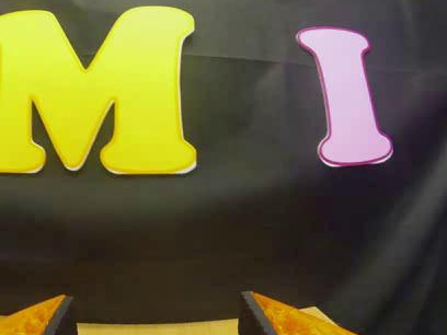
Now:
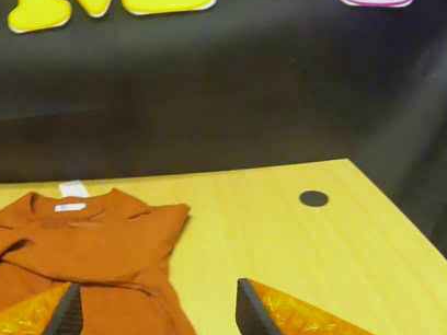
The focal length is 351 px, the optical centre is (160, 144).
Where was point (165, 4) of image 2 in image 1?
[144, 166]
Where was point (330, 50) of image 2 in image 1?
[306, 210]
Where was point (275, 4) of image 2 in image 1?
[256, 166]
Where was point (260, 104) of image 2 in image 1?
[230, 265]
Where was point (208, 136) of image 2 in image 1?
[174, 294]
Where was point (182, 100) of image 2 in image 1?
[150, 259]
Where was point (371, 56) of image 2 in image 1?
[347, 211]
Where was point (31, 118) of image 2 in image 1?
out of view
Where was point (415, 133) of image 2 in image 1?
[385, 277]
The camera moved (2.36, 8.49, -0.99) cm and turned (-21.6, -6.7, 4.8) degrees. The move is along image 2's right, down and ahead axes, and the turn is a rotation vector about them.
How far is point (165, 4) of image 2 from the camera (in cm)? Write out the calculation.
Same point in image 1: (144, 166)
Lens distortion: too large to triangulate
Depth ≈ 52.9 cm
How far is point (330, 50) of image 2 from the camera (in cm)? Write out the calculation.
Same point in image 1: (306, 210)
Lens distortion: too large to triangulate
Depth ≈ 56.8 cm
